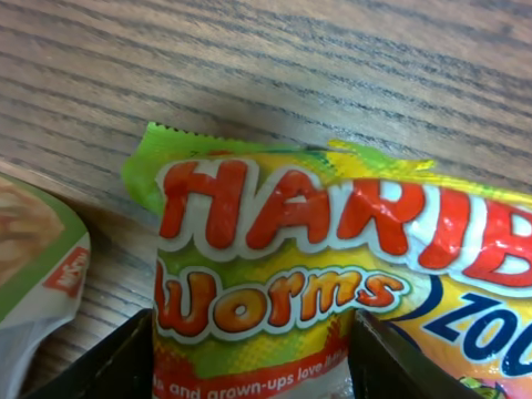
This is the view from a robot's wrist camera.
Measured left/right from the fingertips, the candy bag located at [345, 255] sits 2 centimetres to the right.
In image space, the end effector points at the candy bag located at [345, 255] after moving up.
